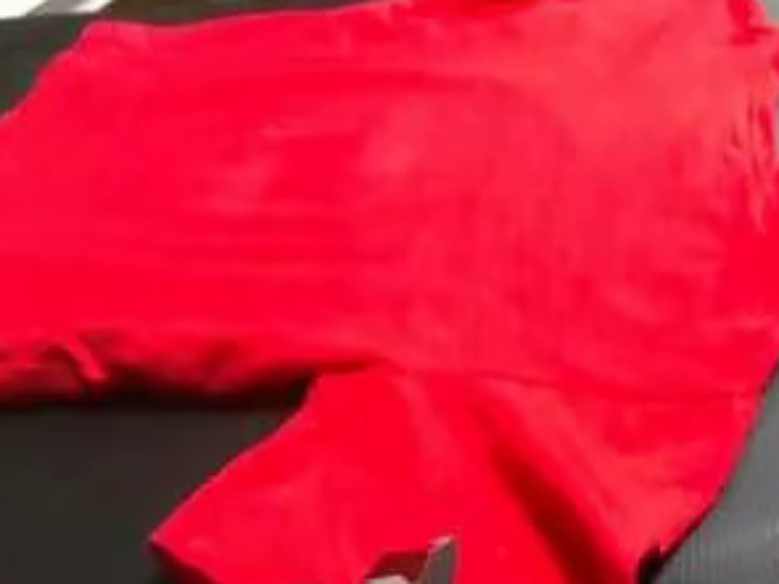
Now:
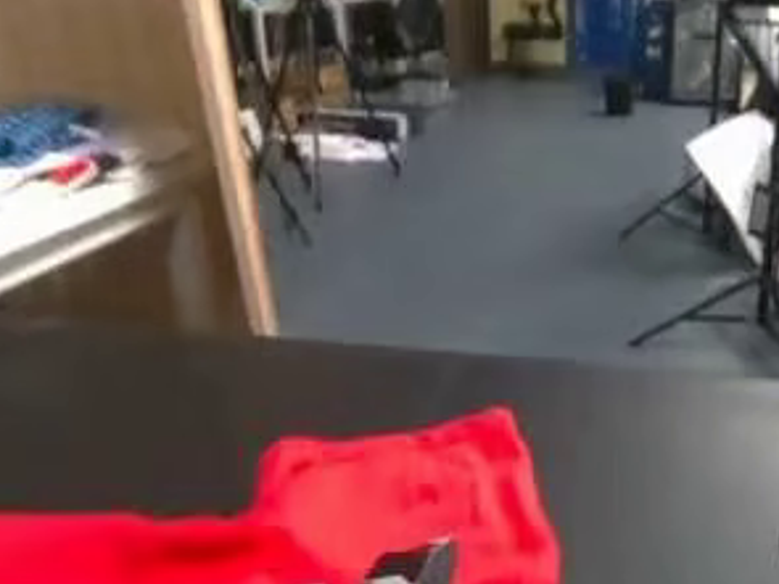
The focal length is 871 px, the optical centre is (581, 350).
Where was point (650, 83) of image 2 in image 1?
out of view
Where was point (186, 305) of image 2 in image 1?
hidden
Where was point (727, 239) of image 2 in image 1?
out of view
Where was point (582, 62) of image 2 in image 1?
out of view
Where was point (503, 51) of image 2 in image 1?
out of view
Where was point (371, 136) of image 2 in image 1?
out of view
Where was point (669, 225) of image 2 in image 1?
out of view
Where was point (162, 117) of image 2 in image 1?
out of view
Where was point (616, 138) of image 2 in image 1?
out of view
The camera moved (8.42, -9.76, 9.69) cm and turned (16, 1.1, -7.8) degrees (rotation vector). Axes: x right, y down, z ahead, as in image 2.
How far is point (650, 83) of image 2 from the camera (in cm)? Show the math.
Same point in image 1: out of view, so can't triangulate
Depth ≈ 630.2 cm
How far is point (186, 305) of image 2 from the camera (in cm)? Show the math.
Same point in image 1: hidden, so can't triangulate
Depth ≈ 125.9 cm
